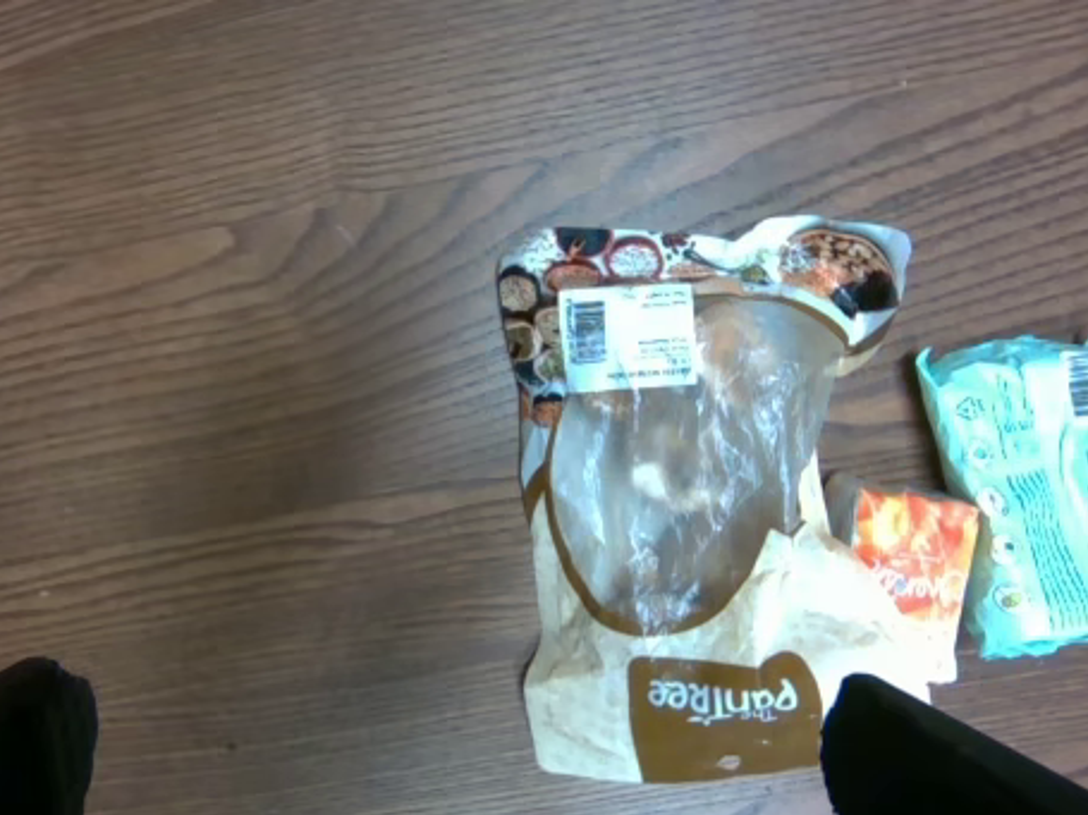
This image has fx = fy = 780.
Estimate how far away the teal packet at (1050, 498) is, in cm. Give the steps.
Real size ~ 11.8 cm
Endpoints: (1020, 337), (1077, 642)
Size in the image = sqrt((1077 - 1020)**2 + (642 - 337)**2) = 310 px
Distance = focal length * real size / size in the image = 780 * 11.8 / 310 = 29.7 cm
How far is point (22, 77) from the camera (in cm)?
31.7
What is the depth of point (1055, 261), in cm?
31.1
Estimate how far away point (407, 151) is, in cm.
31.5
